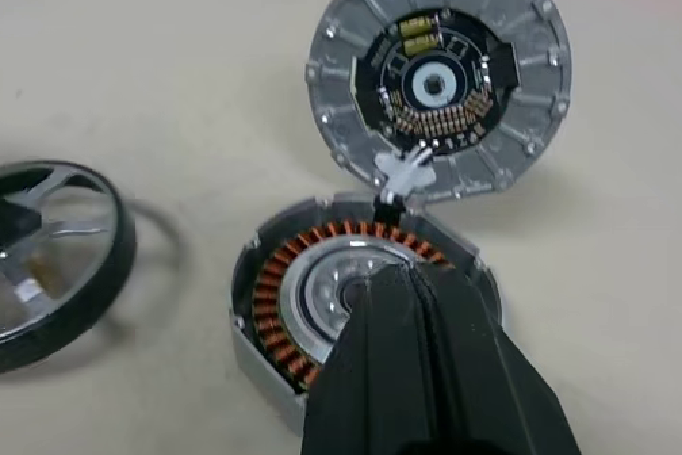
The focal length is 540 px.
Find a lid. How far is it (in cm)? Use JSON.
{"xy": [440, 54], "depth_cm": 18.8}
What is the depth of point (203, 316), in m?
0.20
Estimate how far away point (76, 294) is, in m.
0.16
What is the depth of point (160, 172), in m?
0.25
